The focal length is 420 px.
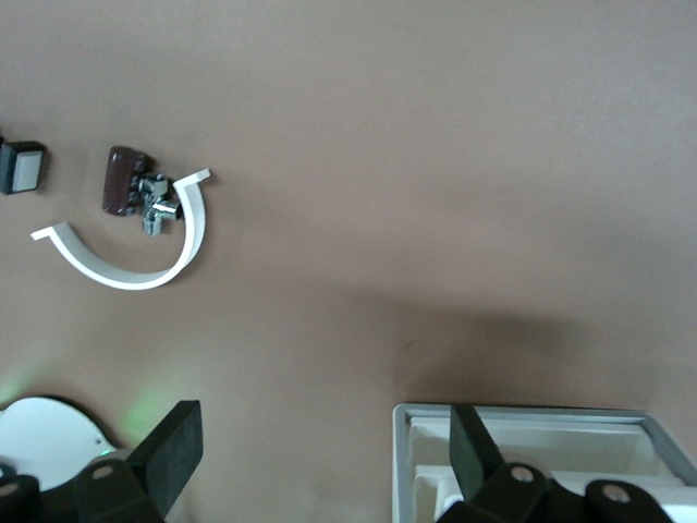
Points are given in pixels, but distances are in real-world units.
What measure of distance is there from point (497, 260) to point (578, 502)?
12.80 inches

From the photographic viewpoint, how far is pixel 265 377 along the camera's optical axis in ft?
1.623

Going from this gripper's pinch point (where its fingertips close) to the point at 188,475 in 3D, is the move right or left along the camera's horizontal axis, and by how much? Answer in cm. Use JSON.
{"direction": "left", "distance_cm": 4.3}

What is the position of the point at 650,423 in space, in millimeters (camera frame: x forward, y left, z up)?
(448, -320, -168)

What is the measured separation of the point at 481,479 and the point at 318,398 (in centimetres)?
40.4

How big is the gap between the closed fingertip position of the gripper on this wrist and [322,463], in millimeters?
425

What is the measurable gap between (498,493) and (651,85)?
37.2 centimetres

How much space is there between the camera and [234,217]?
416mm

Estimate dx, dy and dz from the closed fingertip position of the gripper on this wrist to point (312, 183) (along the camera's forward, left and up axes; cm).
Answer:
(23.0, 2.7, 13.9)

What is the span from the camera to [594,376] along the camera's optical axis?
45.0 centimetres

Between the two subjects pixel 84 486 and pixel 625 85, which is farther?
pixel 625 85

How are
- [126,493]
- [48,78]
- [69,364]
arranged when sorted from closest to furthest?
1. [126,493]
2. [48,78]
3. [69,364]

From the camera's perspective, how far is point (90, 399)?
53.7 cm

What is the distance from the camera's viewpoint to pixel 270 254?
42.8cm

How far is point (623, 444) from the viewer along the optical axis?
0.454 meters

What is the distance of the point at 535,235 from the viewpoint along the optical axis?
1.295 ft

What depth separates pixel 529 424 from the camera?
45.8cm

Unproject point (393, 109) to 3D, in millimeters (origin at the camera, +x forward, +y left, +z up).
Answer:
(362, -36, 134)

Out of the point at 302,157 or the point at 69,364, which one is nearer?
the point at 302,157

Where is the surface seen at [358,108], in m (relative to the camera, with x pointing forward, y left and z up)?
(0.364, -0.006, 0.136)

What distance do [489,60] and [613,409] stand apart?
39.2cm

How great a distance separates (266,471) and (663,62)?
0.607 m

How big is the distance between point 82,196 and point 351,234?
10.83 inches

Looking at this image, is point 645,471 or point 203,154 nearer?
point 203,154

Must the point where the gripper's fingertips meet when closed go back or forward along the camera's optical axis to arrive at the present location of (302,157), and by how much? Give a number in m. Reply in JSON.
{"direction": "forward", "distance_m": 0.222}

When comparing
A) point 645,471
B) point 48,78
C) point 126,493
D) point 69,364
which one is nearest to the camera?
point 126,493

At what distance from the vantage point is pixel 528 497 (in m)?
0.096
